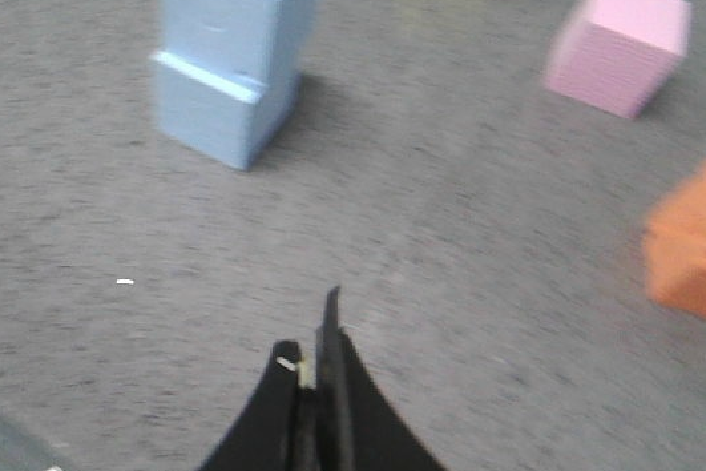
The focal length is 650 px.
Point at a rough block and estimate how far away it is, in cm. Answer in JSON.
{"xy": [688, 228], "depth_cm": 35.7}
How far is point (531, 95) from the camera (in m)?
0.455
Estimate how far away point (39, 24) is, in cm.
43.0
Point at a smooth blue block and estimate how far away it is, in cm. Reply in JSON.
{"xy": [228, 119], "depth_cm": 35.2}
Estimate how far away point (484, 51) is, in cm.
47.6
